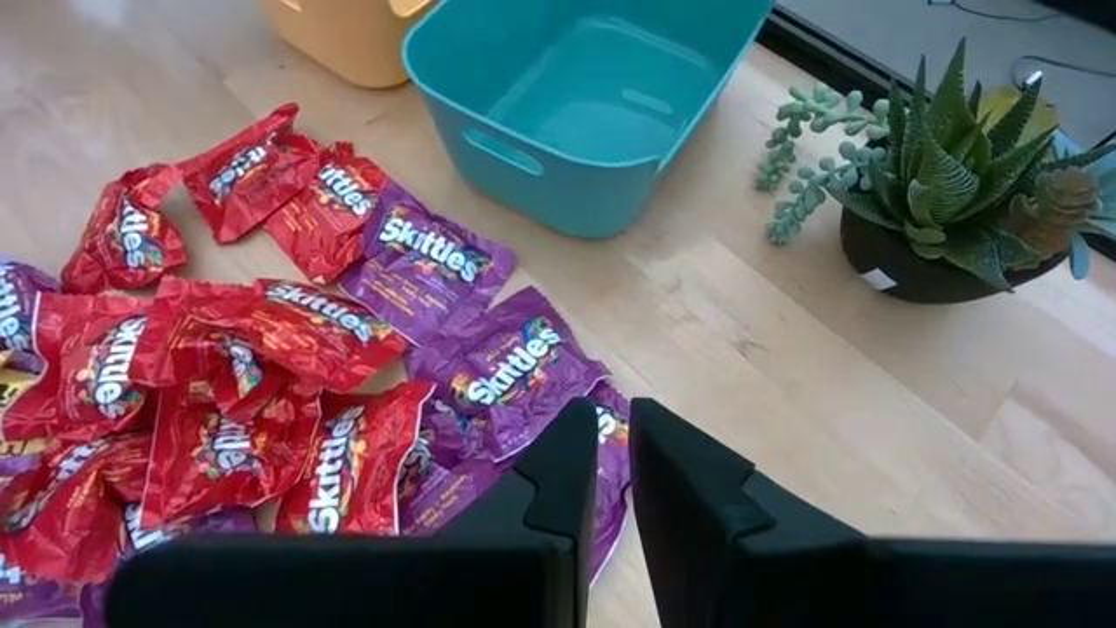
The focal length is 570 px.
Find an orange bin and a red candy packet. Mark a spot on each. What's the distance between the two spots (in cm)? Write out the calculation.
Orange bin: at (346, 32), depth ≈ 33.5 cm
Red candy packet: at (316, 227), depth ≈ 31.6 cm
Difference in the image plane ≈ 12.0 cm
Depth difference = 33.5 − 31.6 = 1.9 cm
Straight-line distance = √(difference in the image plane² + depth difference²) = √(12.0² + 1.9²) = 12.1 cm
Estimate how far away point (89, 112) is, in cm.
36.0
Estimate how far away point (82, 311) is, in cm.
27.2
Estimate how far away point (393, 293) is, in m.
0.293
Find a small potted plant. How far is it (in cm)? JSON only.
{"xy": [970, 211], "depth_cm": 23.8}
